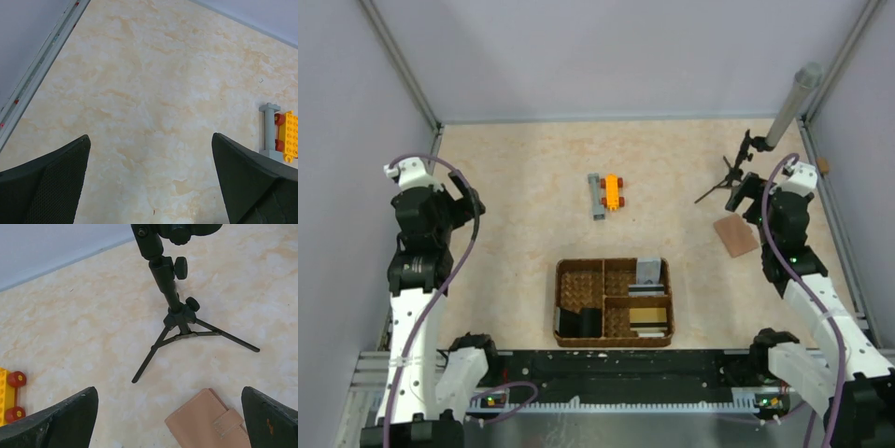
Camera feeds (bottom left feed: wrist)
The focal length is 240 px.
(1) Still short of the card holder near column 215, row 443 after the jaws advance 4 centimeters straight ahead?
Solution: No
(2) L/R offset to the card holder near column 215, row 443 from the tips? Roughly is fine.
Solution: 5 centimeters to the right
